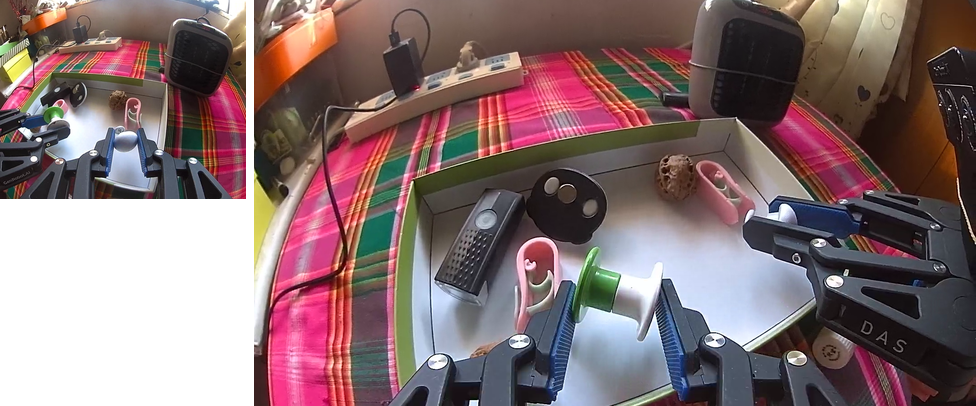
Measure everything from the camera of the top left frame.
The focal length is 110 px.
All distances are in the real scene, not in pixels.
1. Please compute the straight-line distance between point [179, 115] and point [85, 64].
~255 millimeters
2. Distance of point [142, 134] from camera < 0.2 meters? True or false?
True
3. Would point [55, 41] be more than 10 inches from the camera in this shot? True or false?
True
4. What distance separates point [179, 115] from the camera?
~163 millimeters
